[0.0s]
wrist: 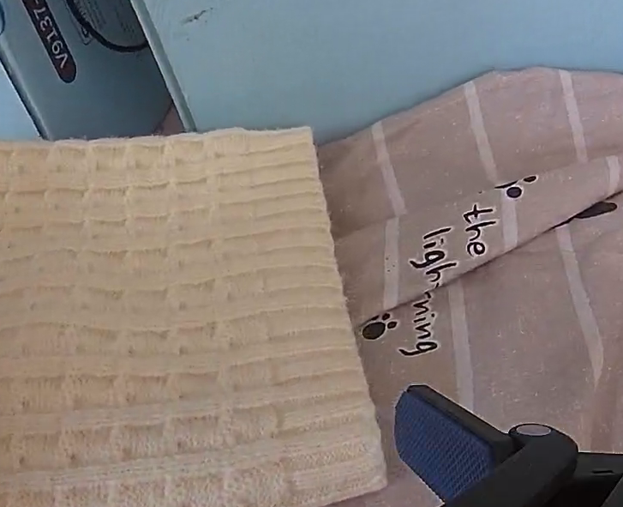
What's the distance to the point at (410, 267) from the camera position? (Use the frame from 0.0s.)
About 24.4 cm from the camera.
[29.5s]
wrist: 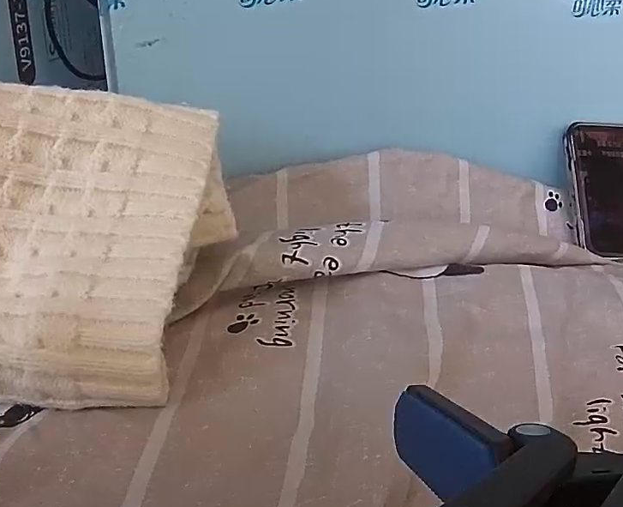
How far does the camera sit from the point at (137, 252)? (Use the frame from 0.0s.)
24.3 cm or so.
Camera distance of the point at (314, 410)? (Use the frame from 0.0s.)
Around 20.2 cm.
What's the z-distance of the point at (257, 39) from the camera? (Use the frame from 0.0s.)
The point at (257, 39) sits about 27.4 cm away.
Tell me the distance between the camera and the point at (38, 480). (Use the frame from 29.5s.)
I'd say 17.9 cm.
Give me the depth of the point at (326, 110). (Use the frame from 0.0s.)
I'd say 29.8 cm.
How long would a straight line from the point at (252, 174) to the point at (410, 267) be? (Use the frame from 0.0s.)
Looks like 7.8 cm.
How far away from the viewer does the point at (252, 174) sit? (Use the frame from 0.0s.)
Maybe 27.0 cm.
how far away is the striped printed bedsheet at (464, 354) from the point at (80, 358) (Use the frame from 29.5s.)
I'd say 14.1 cm.
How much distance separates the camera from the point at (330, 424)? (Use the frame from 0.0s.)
About 19.9 cm.
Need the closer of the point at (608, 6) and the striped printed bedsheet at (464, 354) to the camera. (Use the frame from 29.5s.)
The striped printed bedsheet at (464, 354) is nearer the lens.
